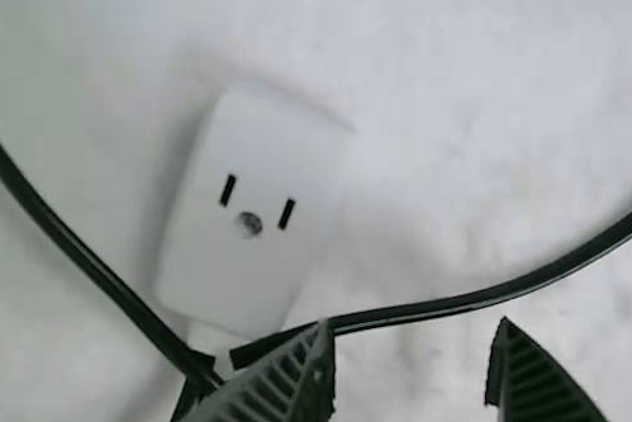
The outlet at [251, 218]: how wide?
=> 0.030 m.
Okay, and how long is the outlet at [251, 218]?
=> 0.048 m.
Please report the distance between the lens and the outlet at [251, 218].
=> 0.112 m.
